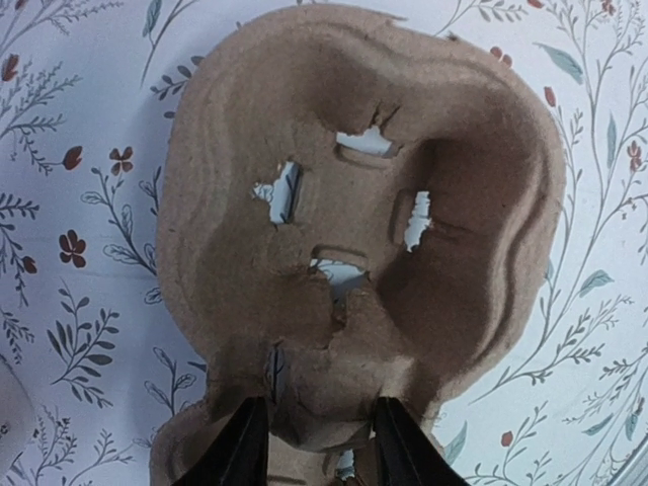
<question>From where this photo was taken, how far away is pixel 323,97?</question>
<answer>9.8 cm</answer>
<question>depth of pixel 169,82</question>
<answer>11.7 cm</answer>
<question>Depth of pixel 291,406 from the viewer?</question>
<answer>9.0 cm</answer>
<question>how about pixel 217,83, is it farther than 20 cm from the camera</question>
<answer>no</answer>
